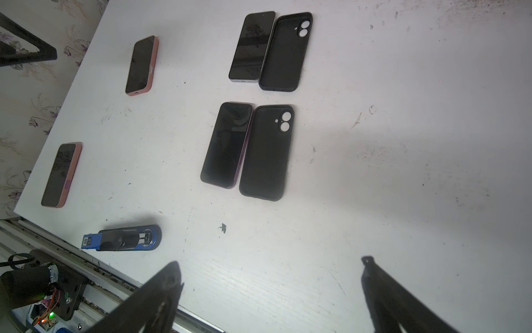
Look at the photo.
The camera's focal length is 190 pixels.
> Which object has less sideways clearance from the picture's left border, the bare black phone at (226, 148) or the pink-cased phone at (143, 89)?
The pink-cased phone
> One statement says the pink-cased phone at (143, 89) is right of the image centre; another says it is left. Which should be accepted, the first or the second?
The second
